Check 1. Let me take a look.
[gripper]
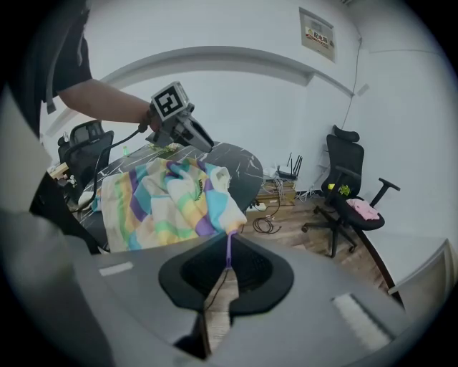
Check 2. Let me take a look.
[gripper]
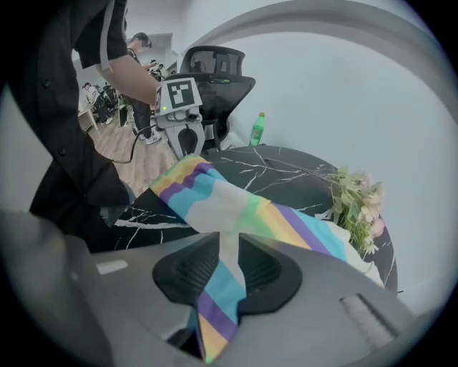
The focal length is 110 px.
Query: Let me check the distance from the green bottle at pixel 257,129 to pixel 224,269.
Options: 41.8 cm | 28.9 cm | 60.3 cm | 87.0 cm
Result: 60.3 cm
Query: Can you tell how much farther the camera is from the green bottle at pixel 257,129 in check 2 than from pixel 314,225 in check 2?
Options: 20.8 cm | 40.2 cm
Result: 40.2 cm
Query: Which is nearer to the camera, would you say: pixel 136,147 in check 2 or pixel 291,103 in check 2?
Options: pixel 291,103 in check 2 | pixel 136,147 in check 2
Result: pixel 291,103 in check 2
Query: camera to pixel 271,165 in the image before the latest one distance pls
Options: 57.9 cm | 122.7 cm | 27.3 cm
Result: 122.7 cm
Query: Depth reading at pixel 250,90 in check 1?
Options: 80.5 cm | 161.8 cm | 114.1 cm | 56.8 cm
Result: 80.5 cm
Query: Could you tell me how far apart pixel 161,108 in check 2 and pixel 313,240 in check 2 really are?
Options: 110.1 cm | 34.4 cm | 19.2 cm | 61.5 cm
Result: 34.4 cm
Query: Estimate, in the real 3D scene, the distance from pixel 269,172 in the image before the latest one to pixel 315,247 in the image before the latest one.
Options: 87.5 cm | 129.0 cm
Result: 87.5 cm
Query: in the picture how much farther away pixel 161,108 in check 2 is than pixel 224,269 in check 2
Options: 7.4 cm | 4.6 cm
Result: 4.6 cm
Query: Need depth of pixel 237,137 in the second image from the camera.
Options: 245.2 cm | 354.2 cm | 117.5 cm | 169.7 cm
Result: 117.5 cm
